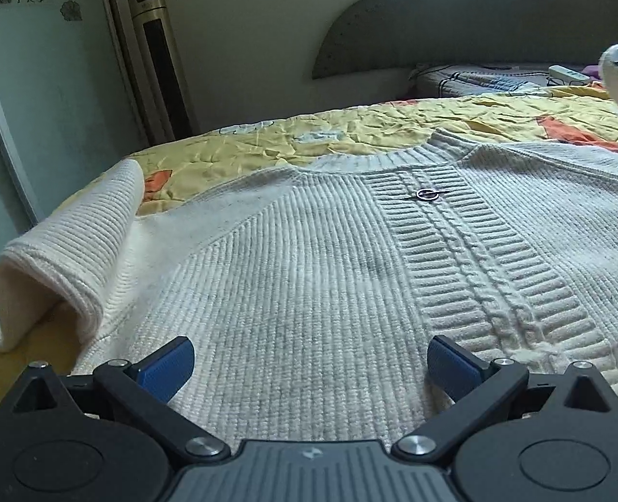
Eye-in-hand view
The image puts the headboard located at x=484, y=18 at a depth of 112.8 centimetres.
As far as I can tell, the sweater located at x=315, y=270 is 22.3 centimetres from the camera.
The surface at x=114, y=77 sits 115.0 centimetres from the camera.
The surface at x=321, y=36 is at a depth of 121.5 centimetres.
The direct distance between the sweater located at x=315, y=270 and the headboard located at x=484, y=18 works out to 150.1 centimetres.
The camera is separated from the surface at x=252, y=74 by 127.7 centimetres.
